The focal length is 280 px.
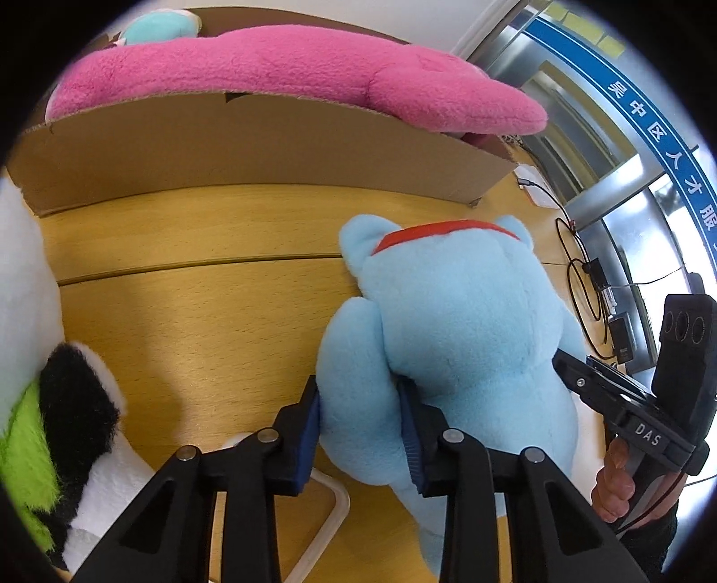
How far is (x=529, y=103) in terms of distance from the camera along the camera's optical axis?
121mm

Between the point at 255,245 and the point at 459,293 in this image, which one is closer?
the point at 459,293

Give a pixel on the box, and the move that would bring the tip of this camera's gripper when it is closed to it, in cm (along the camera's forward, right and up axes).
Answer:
(251, 148), offset (0.3, -6.3, 12.9)

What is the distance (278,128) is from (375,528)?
0.237 metres

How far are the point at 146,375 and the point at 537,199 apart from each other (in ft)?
1.871

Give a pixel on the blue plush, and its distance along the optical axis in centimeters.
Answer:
[452,323], 10.5 centimeters

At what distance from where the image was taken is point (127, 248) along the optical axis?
0.376ft

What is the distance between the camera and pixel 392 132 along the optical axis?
0.489ft

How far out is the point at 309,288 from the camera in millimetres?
157

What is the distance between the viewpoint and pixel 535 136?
0.552 m

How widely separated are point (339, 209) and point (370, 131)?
0.199 feet

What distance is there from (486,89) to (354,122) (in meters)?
0.092

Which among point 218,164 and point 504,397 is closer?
point 504,397

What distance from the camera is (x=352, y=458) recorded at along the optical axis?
0.328ft

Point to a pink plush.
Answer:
(287, 67)

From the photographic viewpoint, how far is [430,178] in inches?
8.12

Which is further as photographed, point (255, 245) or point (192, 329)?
point (255, 245)

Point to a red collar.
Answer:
[430,233]

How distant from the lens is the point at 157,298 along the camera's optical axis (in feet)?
0.386

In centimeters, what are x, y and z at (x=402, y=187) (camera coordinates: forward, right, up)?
(21.3, 3.6, 10.2)

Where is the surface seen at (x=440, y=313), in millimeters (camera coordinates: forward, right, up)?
(106, 33, -2)
